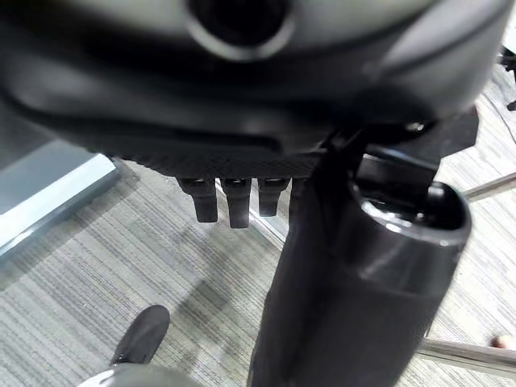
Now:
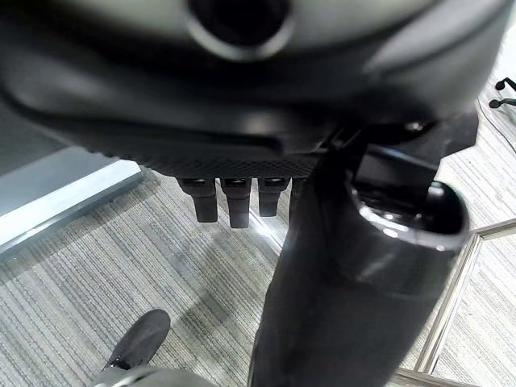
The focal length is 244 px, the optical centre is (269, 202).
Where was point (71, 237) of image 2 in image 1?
[54, 244]
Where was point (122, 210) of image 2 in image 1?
[104, 210]
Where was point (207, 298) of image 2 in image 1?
[204, 289]
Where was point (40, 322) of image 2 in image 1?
[37, 332]
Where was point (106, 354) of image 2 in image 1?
[109, 354]
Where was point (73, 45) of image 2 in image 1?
on the gripper
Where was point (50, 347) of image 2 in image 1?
[51, 354]
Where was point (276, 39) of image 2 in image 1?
moved
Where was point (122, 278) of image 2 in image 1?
[115, 279]
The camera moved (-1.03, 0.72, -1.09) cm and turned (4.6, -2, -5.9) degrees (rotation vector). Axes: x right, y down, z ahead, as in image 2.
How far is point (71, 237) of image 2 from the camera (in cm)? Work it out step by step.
In image 1: (54, 244)
Lens distortion: small
Without the rotation = (54, 244) rotated by (-4.6, 2, 5.9) degrees = (62, 241)
Disparity in x = 62 - 71 = -9 px, too small to triangulate
Depth by eye: about 51.7 cm
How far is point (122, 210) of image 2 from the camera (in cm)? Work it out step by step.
In image 1: (104, 210)
Lens distortion: small
Without the rotation = (104, 210) rotated by (-4.6, 2, 5.9) degrees = (115, 213)
Disparity in x = 115 - 122 = -7 px, too small to triangulate
Depth by eye: about 55.5 cm
